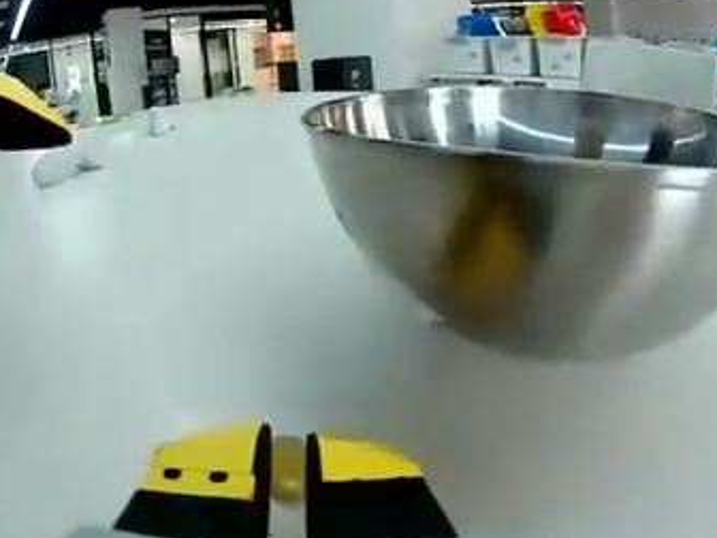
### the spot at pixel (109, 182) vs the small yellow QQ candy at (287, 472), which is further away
The spot at pixel (109, 182)

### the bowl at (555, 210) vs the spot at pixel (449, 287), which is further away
The spot at pixel (449, 287)

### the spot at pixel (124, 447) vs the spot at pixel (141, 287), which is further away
The spot at pixel (141, 287)

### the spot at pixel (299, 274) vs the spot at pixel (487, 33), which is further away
The spot at pixel (487, 33)

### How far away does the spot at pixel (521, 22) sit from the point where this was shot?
Roughly 86.3 inches

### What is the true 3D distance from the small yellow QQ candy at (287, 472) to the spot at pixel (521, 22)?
Roughly 106.7 inches

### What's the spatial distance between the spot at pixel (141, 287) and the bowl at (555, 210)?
Roughly 8.6 inches

